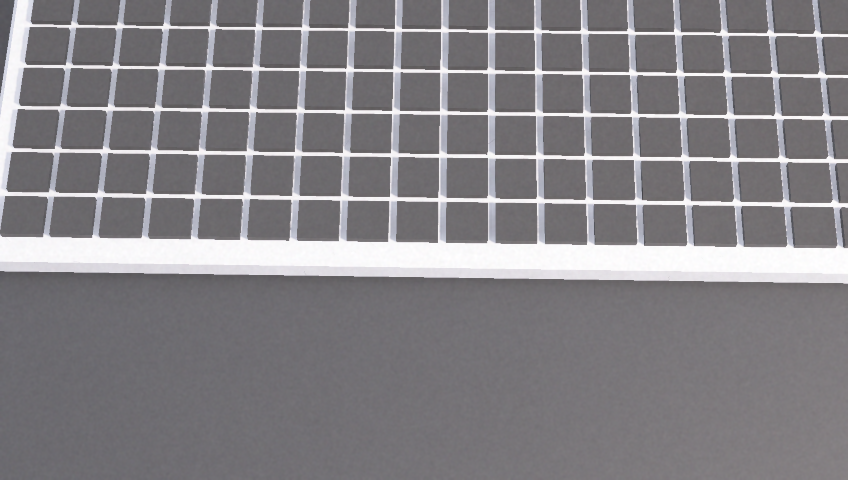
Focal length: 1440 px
* **point-to-point distance the spot at pixel x=690, y=159–the keyboard at pixel x=428, y=138 (centimetres):** 10.3
* **depth reading for the spot at pixel x=382, y=348 (centimetres):** 55.1
* **the keyboard at pixel x=428, y=138 camera depth (centimetres):** 56.8
* **the spot at pixel x=690, y=159 z-depth (centimetres):** 56.7
* **the spot at pixel x=206, y=269 camera depth (centimetres):** 55.7
* **spatial distance the spot at pixel x=382, y=348 to the spot at pixel x=629, y=320 (centimetres):** 9.6
* **depth at the spot at pixel x=235, y=418 (centimetres):** 54.1
